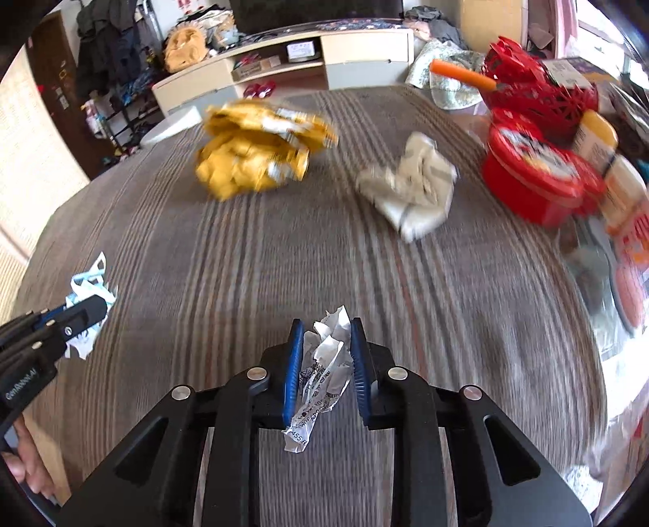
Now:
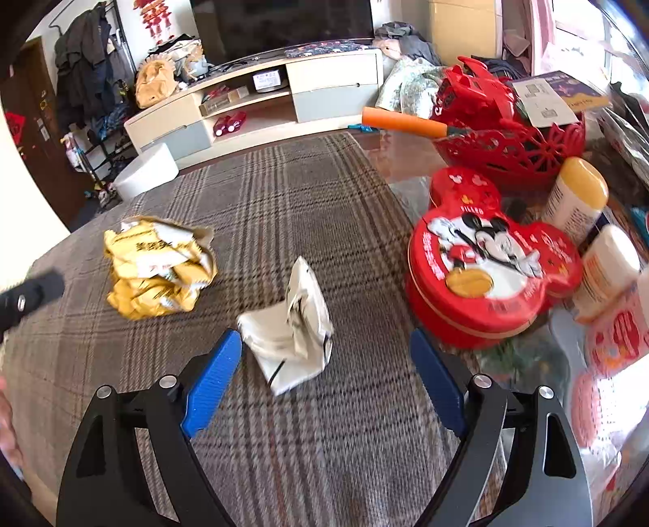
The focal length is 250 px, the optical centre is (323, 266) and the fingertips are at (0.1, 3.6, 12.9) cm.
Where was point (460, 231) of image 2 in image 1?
[521, 139]
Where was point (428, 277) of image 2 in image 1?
[509, 156]
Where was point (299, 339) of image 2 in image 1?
[428, 188]
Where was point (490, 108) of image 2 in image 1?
[527, 74]
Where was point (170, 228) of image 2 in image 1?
[282, 108]
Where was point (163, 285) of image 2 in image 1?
[273, 152]
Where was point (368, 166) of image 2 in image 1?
[432, 105]
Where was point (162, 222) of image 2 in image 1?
[274, 104]
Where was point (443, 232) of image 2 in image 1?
[510, 136]
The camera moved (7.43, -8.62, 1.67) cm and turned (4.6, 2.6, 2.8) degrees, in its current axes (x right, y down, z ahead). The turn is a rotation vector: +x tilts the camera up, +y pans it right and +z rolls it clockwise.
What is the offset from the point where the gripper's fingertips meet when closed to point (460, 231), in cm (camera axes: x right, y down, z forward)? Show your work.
In image 1: (521, 139)
Lens distortion: too large to triangulate
Estimated depth ≈ 15.0 cm
Right of the camera ≈ 9.3 cm
Down from the camera ≈ -2.4 cm
Offset = (right, down, depth) - fingertips = (9.3, -2.4, 15.0) - (0.1, 3.6, 12.9) = (9.2, -6.0, 2.1) cm
Is that point where the fingertips would close? no
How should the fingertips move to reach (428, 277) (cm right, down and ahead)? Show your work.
In image 1: (509, 156)
Lens distortion: too large to triangulate
Estimated depth ≈ 13.5 cm
Right of the camera ≈ 6.0 cm
Down from the camera ≈ 0.6 cm
Offset = (right, down, depth) - fingertips = (6.0, 0.6, 13.5) - (0.1, 3.6, 12.9) = (5.9, -3.0, 0.6) cm
Is that point where the fingertips would close? no
